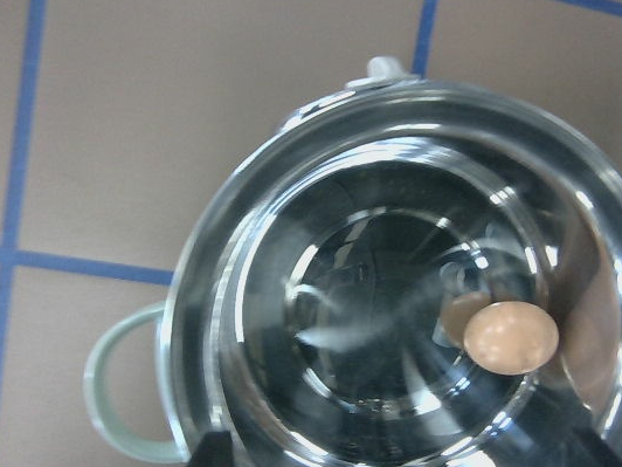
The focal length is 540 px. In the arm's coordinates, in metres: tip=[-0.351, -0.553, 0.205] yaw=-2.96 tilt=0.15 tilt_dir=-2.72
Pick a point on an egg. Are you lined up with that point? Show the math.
Egg: at (510, 336)
Spot straight below the gripper: (329, 322)
Gap right in the picture ≈ 0.101 m
Gap up in the picture ≈ -0.004 m
Picture right, in the arm's axes = (cos(yaw), sin(yaw)) = (cos(-2.96), sin(-2.96)) = (-0.984, -0.181)
Picture up, in the arm's axes = (-sin(yaw), cos(yaw)) = (0.181, -0.984)
Move = gap right × picture right + gap up × picture up = 0.101 × (-0.984, -0.181) + (-0.004) × (0.181, -0.984) = (-0.100, -0.014) m
Target = tip + move = (-0.351, -0.553) + (-0.100, -0.014) = (-0.451, -0.567) m
Length of the move = √((-0.100)² + (-0.014)²) = 0.101 m
Lined up (within 0.02 m)? 0.101 ≥ 0.02, so no
